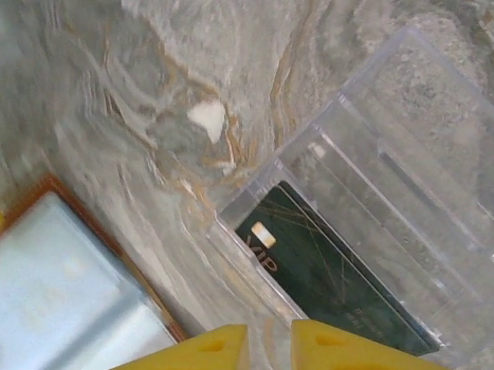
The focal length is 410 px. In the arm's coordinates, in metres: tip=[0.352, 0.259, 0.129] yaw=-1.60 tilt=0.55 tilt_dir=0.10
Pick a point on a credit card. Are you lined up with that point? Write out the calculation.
Credit card: pixel (319, 272)
Going straight down, the gripper lands at: (284, 286)
Offset right in the picture ≈ 0.015 m
Offset up in the picture ≈ 0.007 m
Picture right, in the arm's axes = (cos(yaw), sin(yaw)) = (cos(-1.60), sin(-1.60)) = (-0.029, -1.000)
Picture up, in the arm's axes = (-sin(yaw), cos(yaw)) = (1.000, -0.029)
Move = offset right × picture right + offset up × picture up = 0.015 × (-0.029, -1.000) + 0.007 × (1.000, -0.029) = (0.007, -0.015) m
New position = tip + move = (0.352, 0.259) + (0.007, -0.015) = (0.359, 0.244) m
Distance to move = √(0.007² + (-0.015)²) = 0.017 m
Lined up (within 0.02 m)? 0.017 < 0.02, so yes
